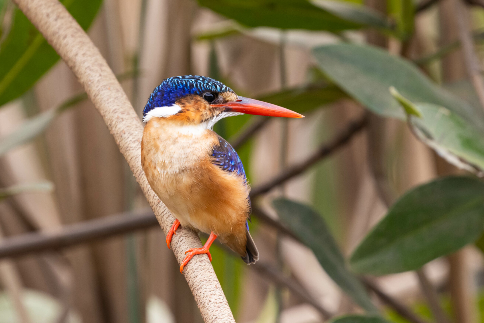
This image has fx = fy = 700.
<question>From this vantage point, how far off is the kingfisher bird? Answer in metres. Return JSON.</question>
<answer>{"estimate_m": 0.302}</answer>
